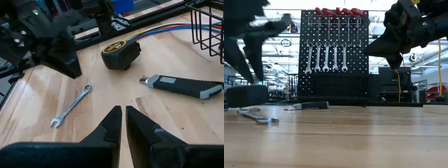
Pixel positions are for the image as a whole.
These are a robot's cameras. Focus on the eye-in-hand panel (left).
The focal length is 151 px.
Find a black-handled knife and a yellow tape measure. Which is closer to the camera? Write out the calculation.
Black-handled knife: at (185, 86), depth ≈ 26.5 cm
Yellow tape measure: at (120, 53), depth ≈ 34.4 cm
Comparison: 26.5 < 34.4
Closer to the camera: black-handled knife
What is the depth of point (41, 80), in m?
0.478
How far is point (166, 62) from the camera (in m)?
0.363
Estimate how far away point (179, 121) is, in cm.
24.0
